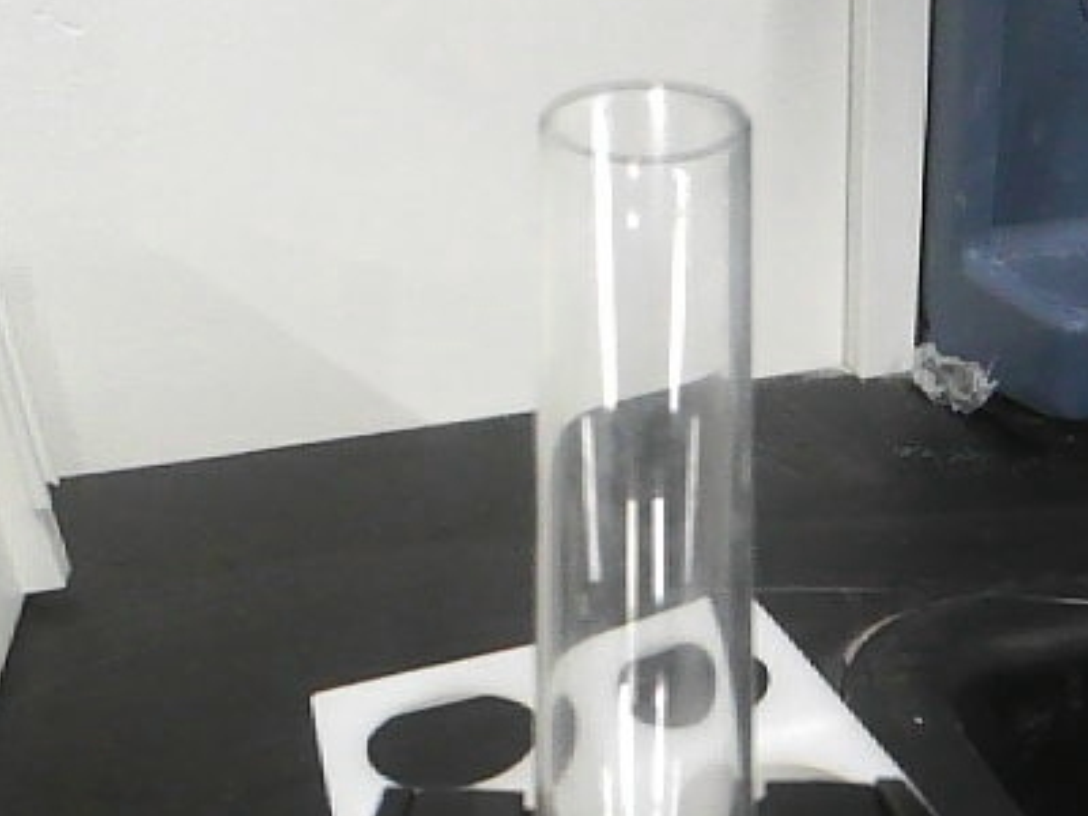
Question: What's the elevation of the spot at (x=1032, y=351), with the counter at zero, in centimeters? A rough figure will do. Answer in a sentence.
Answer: Measured up from the counter, the spot at (x=1032, y=351) is at 3 cm.

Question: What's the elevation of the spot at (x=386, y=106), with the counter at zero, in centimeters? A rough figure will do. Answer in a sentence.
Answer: Relative to the counter, the height of the spot at (x=386, y=106) is 12 cm.

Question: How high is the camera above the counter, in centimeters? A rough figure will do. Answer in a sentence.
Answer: The lens's height over the counter is 20 cm.

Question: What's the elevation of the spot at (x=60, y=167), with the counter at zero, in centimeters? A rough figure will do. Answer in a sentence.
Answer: The spot at (x=60, y=167) is 11 cm above the counter.

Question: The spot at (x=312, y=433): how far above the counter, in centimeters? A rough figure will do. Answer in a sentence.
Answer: The spot at (x=312, y=433) is 0 cm above the counter.

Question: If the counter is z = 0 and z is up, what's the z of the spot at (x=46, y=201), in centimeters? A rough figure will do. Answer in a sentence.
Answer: The spot at (x=46, y=201) is 10 cm above the counter.

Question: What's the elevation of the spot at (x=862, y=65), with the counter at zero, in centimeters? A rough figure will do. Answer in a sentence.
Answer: Measured up from the counter, the spot at (x=862, y=65) is at 12 cm.

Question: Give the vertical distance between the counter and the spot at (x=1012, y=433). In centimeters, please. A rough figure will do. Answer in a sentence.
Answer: Measured up from the counter, the spot at (x=1012, y=433) is at 0 cm.

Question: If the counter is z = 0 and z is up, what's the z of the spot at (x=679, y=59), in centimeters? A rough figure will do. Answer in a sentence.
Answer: Measured up from the counter, the spot at (x=679, y=59) is at 12 cm.

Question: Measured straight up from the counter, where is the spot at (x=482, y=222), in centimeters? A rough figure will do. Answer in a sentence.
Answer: The spot at (x=482, y=222) is 7 cm above the counter.

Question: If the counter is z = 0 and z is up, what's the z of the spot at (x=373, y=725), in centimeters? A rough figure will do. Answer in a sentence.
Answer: Relative to the counter, the height of the spot at (x=373, y=725) is 10 cm.

